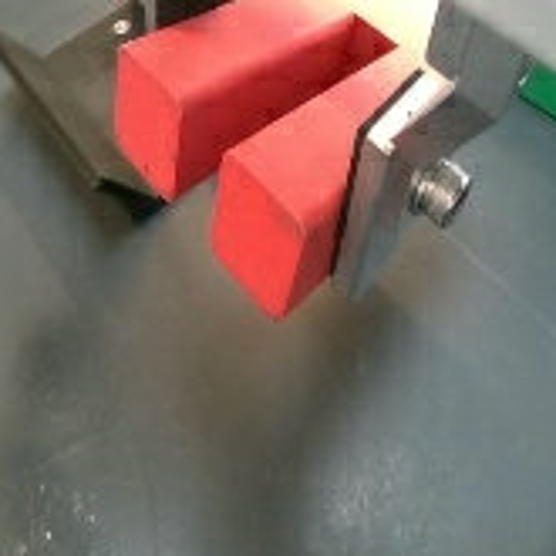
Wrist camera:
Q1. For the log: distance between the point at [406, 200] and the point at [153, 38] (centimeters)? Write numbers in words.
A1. eight centimetres

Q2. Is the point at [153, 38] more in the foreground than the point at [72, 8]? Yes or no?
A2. yes

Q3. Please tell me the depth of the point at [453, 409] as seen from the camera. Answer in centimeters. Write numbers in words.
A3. twenty-three centimetres

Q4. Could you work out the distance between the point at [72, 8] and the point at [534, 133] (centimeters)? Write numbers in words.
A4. thirty centimetres

